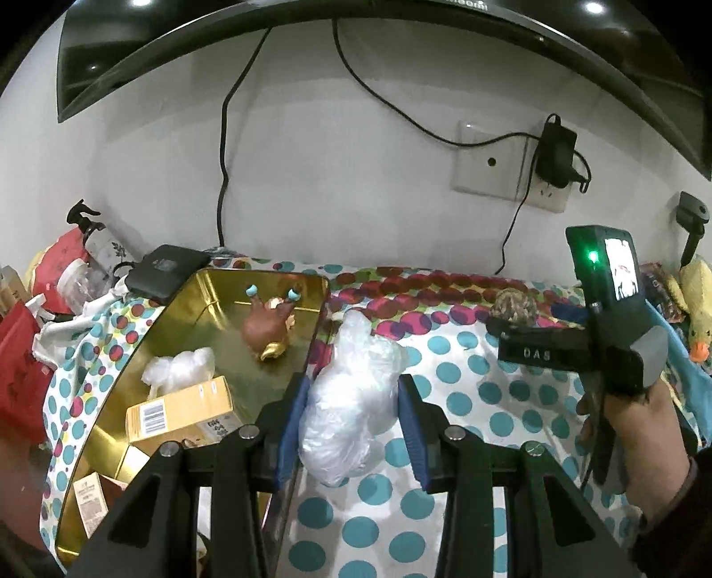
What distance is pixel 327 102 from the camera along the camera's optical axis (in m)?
0.23

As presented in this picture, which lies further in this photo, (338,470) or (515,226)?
(515,226)

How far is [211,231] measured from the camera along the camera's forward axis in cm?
35.3

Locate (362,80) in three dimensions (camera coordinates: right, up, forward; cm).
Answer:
(1.1, 23.7, 21.3)

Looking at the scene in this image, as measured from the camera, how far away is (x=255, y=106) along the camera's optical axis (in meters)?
0.24

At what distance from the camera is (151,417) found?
136mm

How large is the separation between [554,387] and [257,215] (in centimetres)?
40.7

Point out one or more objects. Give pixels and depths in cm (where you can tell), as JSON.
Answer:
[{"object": "crumpled clear plastic bag", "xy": [351, 400]}, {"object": "yellow duck toy", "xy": [697, 298]}, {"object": "gold tin box", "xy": [147, 337], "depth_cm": 19.3}, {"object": "brown snail toy", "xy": [266, 327], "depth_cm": 22.6}, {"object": "yellow carton", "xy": [182, 411], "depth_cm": 14.4}]

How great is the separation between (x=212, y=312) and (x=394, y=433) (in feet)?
0.76

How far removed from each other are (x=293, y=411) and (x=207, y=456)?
3.6cm

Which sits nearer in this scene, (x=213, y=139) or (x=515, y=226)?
(x=213, y=139)

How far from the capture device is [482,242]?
328 millimetres

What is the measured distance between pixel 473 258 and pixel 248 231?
0.31 metres

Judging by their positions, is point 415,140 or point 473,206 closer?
point 415,140

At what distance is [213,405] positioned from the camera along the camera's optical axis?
0.493 feet

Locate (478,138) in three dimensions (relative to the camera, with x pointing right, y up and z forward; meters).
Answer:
(0.140, 0.187, 0.238)

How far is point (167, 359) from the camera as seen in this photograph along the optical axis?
19.4 centimetres

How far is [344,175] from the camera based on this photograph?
0.955ft
